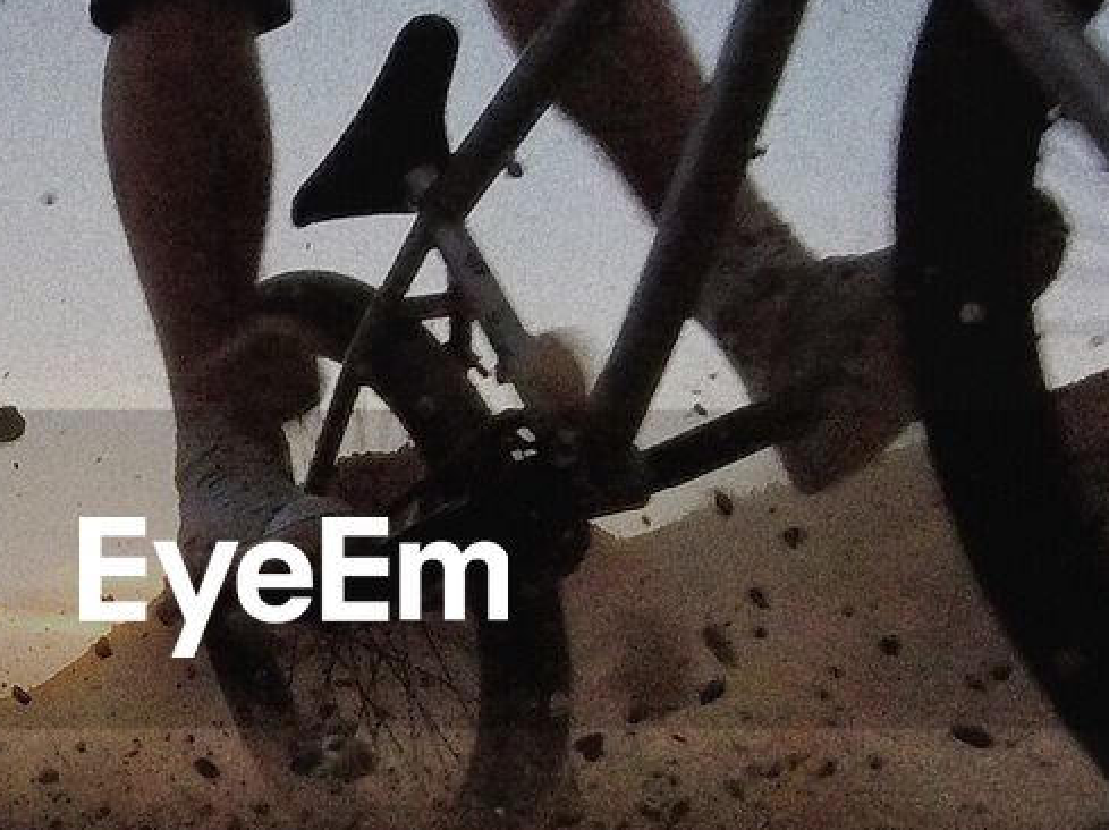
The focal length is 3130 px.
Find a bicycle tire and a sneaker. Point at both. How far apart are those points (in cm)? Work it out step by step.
Bicycle tire: pixel (418, 676), depth ~ 292.2 cm
Sneaker: pixel (856, 352), depth ~ 209.4 cm
Difference in the image plane ~ 38.1 cm
Depth difference = 292.2 - 209.4 = 82.8 cm
Distance = sqrt(difference in the image plane**2 + depth difference**2) = sqrt(38.1**2 + 82.8**2) = 91.1 cm
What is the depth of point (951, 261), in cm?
188.1
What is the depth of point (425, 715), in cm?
298.0
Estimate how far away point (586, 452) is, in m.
2.388
